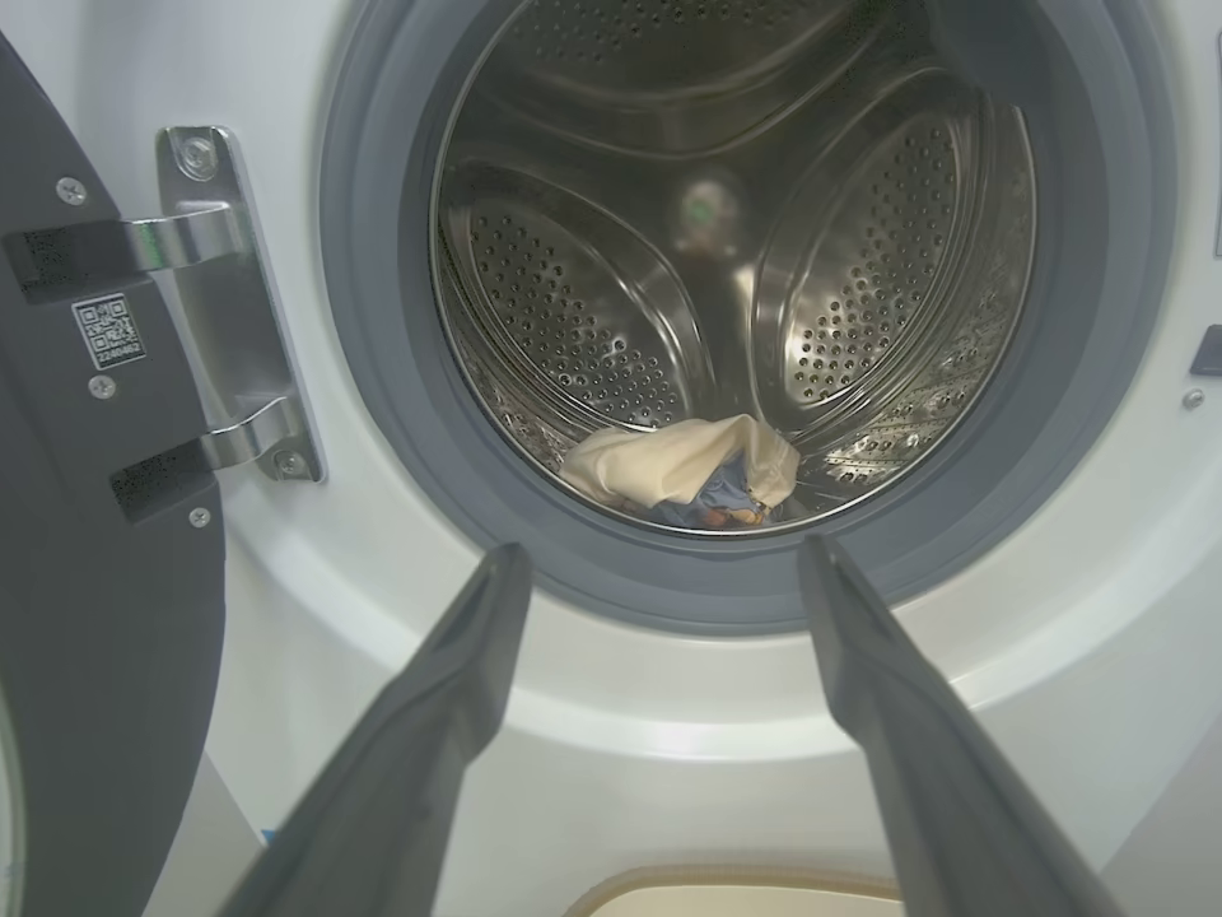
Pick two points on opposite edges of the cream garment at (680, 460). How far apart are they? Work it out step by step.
Actual span ≈ 15.9 cm
Edge pixels: (563, 462), (797, 459)
Apparent span = sqrt((797 - 563)^2 + (462 - 459)^2) = 234 px
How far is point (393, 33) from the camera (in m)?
0.195
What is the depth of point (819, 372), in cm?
65.5
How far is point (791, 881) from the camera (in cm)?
38.7
